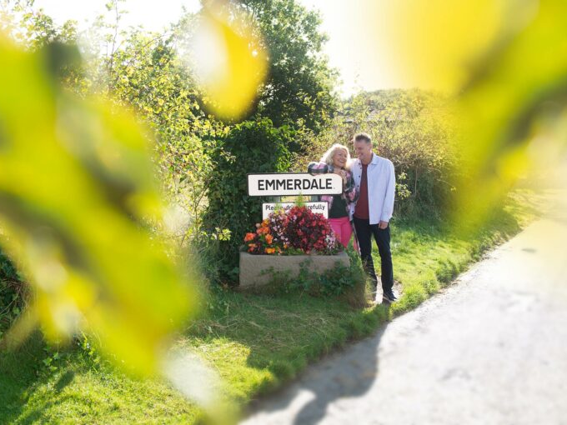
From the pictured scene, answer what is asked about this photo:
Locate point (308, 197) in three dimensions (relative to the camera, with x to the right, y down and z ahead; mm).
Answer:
(322, -185, 6607)

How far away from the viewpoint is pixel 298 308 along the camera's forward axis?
5458 millimetres

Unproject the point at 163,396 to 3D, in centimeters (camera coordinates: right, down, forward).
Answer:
(-83, 128, 360)

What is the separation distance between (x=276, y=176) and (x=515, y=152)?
5822mm

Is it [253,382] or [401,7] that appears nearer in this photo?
[401,7]

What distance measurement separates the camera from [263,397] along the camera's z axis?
3.80 meters

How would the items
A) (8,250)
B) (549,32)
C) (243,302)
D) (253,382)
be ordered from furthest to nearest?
(243,302) → (253,382) → (8,250) → (549,32)

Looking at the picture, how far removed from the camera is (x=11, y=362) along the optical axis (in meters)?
3.73

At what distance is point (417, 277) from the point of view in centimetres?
692

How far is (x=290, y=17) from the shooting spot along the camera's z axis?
3.20m

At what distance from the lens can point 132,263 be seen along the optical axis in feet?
1.85

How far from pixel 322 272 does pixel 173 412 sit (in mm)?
2817

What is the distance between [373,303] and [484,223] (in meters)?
5.31

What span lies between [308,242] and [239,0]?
5332mm

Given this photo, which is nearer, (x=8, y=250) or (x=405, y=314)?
(x=8, y=250)

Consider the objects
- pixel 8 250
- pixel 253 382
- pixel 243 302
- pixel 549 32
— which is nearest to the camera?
pixel 549 32

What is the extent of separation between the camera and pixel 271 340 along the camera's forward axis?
4.74 meters

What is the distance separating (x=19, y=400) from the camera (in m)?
3.40

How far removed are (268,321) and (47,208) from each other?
4.75 meters

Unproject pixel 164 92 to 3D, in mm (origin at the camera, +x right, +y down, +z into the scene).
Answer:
(-1175, -1191, 5119)

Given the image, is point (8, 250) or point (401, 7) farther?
point (8, 250)

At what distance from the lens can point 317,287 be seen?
5.84 meters

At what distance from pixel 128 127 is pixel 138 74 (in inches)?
170
